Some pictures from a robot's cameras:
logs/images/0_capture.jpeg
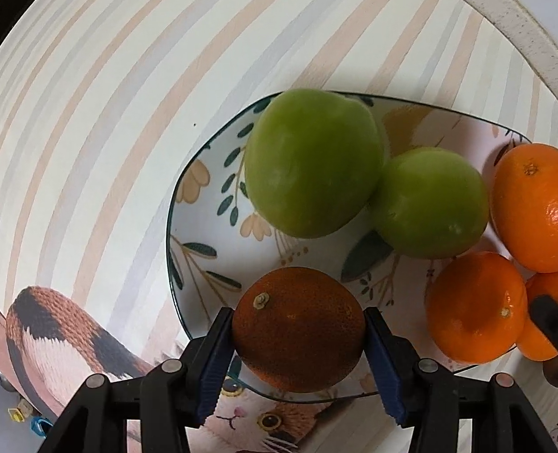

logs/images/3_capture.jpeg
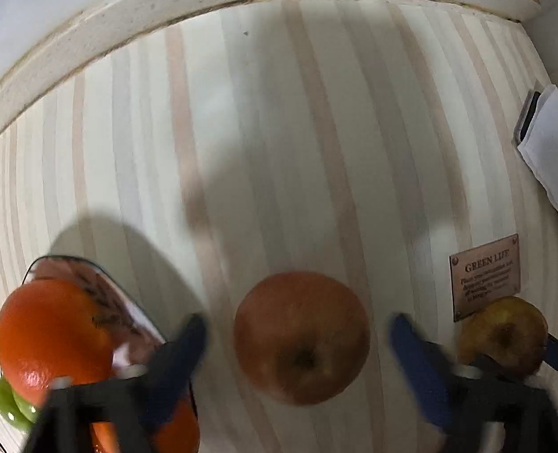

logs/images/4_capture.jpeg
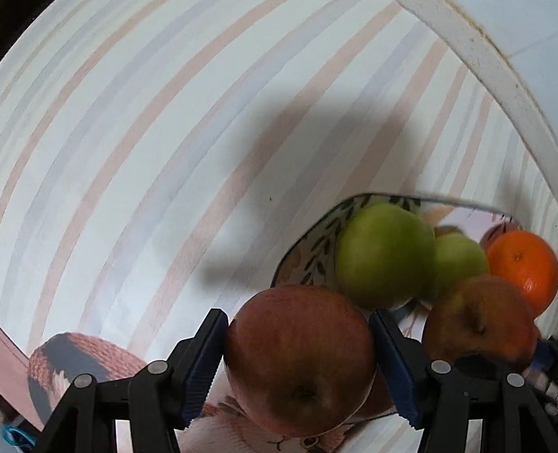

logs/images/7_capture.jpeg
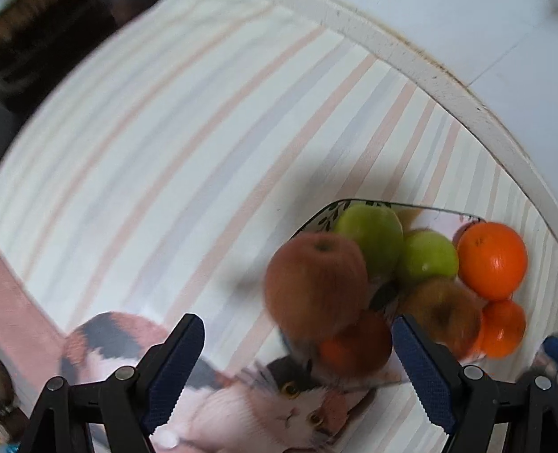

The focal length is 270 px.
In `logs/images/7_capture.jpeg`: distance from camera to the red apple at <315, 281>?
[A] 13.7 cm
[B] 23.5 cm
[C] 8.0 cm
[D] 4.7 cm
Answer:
[A] 13.7 cm
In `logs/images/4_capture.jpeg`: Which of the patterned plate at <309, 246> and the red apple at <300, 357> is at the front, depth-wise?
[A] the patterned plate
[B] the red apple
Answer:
[B] the red apple
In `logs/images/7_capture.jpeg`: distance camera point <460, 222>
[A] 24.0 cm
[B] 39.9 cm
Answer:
[A] 24.0 cm
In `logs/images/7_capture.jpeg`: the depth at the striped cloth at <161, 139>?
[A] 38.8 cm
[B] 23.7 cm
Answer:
[B] 23.7 cm
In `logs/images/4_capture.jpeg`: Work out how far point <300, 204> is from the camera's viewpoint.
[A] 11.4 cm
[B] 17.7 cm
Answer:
[B] 17.7 cm
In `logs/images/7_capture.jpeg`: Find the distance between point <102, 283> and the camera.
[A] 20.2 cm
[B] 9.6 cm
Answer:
[A] 20.2 cm
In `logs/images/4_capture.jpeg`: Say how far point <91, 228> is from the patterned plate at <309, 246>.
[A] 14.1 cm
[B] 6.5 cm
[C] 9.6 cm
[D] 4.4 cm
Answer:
[A] 14.1 cm
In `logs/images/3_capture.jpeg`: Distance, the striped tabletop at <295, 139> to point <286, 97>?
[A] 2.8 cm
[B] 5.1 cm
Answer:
[A] 2.8 cm
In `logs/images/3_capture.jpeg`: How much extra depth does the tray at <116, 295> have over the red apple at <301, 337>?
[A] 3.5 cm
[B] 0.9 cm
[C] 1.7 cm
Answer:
[A] 3.5 cm
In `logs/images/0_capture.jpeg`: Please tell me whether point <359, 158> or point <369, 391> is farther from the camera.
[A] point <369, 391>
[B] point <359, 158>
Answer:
[A] point <369, 391>
